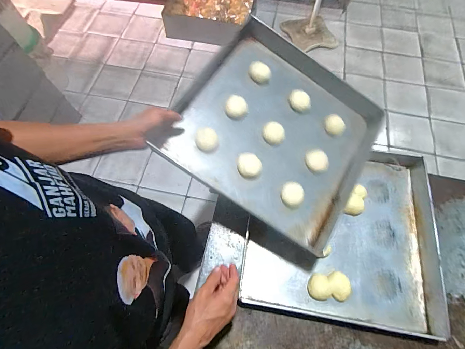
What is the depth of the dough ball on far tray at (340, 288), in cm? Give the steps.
Opposite edges: (336, 271), (343, 301)
True span ≈ 7.6 cm
Span in the image = √((343 - 336)² + (301 - 271)²) = 31 px
Focal length ≈ 250 px
Distance = focal length × true span / span in the image = 250 × 7.6 / 31 = 61.3 cm
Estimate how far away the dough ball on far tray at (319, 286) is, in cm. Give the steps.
Opposite edges: (319, 272), (319, 300)
True span ≈ 6.9 cm
Span in the image = 300 - 272 = 28 px
Distance = focal length × true span / span in the image = 250 × 6.9 / 28 = 61.6 cm
